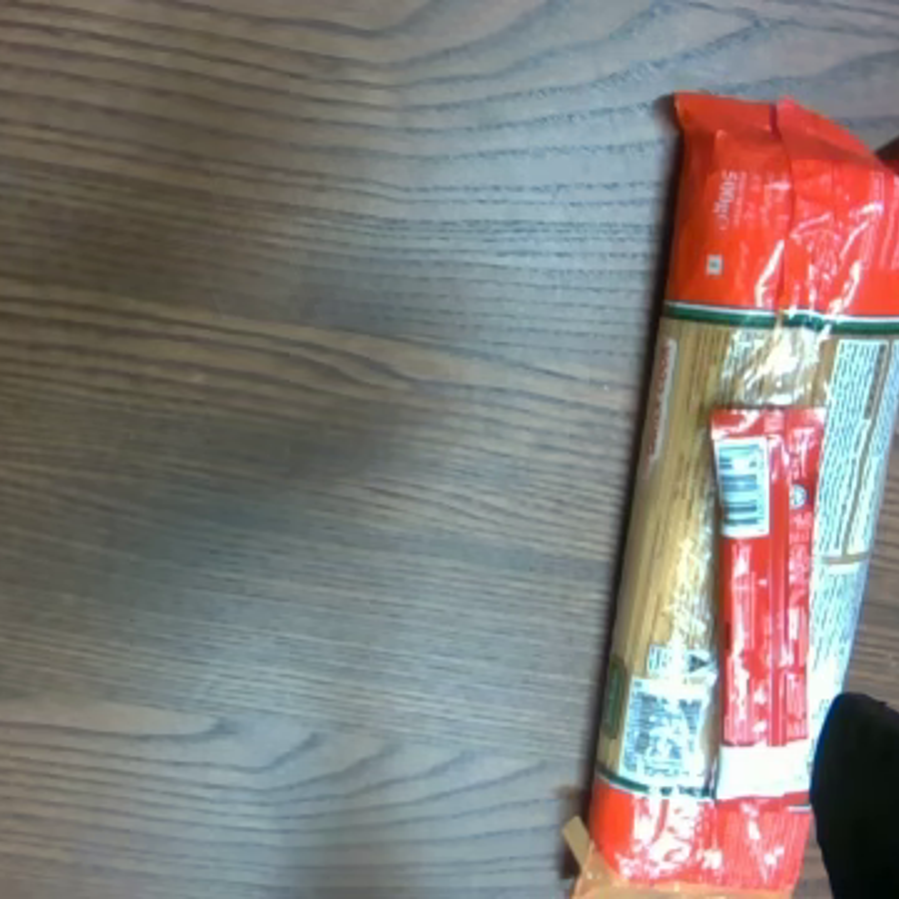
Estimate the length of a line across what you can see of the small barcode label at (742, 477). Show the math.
True size ≈ 3.2 cm
Edges: (739, 437), (747, 535)
Apparent size = √((747 - 739)² + (535 - 437)²) = 98 px
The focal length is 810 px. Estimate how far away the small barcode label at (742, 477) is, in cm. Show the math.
Distance = focal length × true size / apparent size = 810 × 3.2 / 98 = 26.4 cm
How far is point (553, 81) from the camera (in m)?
0.264
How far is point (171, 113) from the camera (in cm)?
26.6
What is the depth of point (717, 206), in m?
0.251
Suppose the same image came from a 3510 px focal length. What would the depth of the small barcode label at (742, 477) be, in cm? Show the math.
Distance = focal length × true size / apparent size = 3510 × 3.2 / 98 = 114.6 cm
